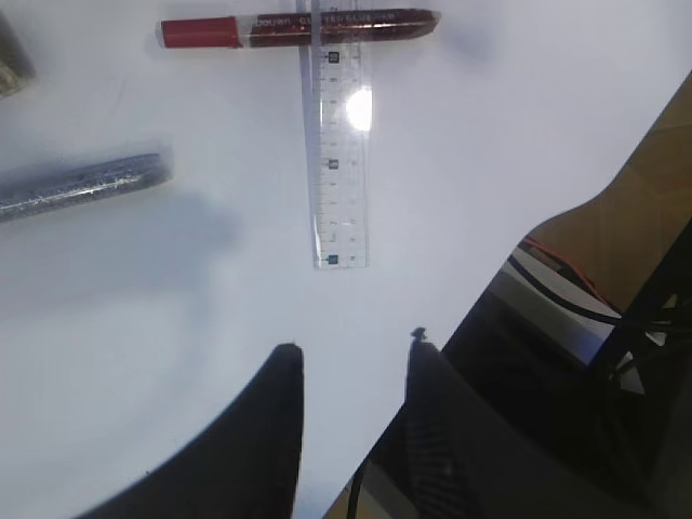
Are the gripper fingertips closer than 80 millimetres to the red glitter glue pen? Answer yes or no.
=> no
